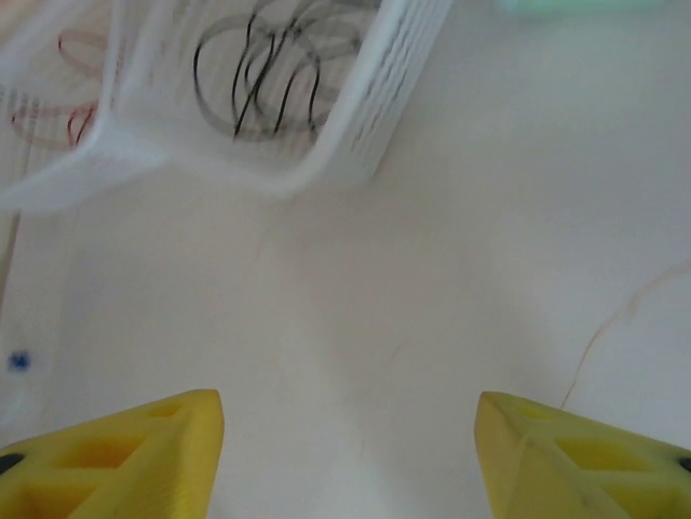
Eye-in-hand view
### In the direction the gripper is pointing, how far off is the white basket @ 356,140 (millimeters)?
Roughly 205 mm.

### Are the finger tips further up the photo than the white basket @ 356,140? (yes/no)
No.

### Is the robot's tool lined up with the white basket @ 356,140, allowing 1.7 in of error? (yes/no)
Yes.

